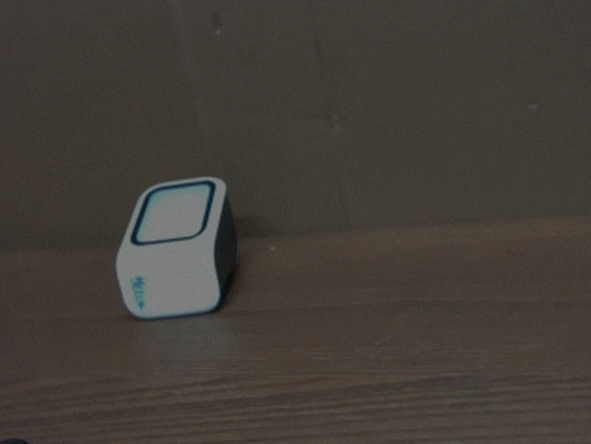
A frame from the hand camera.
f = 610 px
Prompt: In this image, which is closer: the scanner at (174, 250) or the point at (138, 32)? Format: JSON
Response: {"result": "scanner at (174, 250)"}

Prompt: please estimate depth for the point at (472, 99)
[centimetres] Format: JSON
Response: {"result_cm": 56.9}

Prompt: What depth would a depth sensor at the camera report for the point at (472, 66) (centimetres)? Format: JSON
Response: {"result_cm": 55.6}

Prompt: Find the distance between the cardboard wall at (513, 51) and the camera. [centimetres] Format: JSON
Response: {"result_cm": 53.9}

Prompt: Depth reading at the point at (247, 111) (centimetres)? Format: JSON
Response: {"result_cm": 64.4}

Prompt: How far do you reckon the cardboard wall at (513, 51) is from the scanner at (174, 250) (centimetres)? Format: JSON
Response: {"result_cm": 35.2}

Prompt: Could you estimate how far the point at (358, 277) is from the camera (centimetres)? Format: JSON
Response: {"result_cm": 55.2}

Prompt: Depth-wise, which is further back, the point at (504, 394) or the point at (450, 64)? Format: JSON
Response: {"result": "point at (450, 64)"}

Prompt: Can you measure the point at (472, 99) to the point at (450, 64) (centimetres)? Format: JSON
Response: {"result_cm": 4.0}

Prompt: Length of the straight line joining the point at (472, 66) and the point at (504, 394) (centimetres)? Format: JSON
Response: {"result_cm": 31.9}

